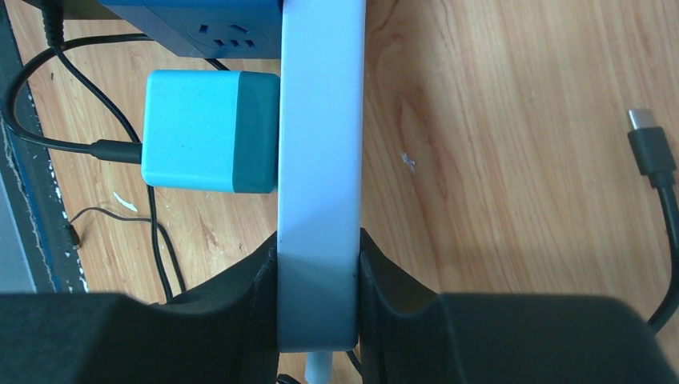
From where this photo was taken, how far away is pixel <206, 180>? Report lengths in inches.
~4.4 inches
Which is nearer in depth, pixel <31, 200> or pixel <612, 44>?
pixel <612, 44>
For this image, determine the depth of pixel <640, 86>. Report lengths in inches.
~4.5 inches
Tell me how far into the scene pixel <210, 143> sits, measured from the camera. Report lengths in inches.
~4.4 inches
